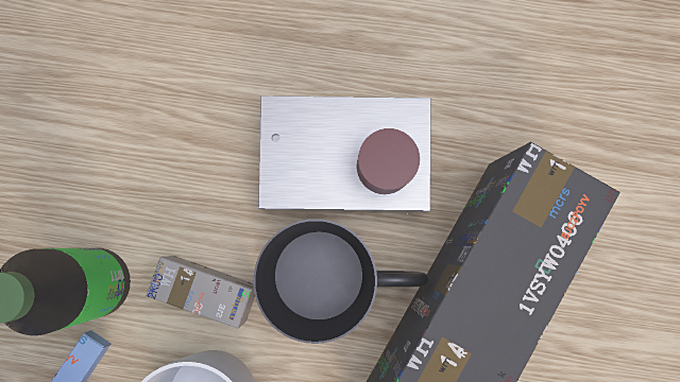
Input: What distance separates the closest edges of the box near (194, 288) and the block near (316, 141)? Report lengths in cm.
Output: 5.9
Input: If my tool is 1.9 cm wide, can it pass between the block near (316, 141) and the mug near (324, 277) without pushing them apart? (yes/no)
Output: No
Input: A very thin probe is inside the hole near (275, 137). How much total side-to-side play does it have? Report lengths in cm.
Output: 0.7
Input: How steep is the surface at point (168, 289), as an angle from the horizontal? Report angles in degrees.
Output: 0
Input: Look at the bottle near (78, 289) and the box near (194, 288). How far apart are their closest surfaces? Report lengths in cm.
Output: 2.6
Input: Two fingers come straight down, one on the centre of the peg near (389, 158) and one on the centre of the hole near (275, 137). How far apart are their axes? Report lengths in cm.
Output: 8.7
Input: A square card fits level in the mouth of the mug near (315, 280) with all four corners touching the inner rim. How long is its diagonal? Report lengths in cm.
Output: 8.4
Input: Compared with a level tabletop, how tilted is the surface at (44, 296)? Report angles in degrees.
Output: 62
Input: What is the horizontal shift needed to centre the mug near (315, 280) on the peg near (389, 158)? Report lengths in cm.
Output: 10.0
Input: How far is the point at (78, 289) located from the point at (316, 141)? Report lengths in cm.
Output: 20.0
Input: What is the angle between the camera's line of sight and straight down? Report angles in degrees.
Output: 5
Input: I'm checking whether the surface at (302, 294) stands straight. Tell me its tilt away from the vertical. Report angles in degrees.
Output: 90
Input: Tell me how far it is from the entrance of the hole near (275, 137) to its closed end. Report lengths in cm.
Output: 0.6
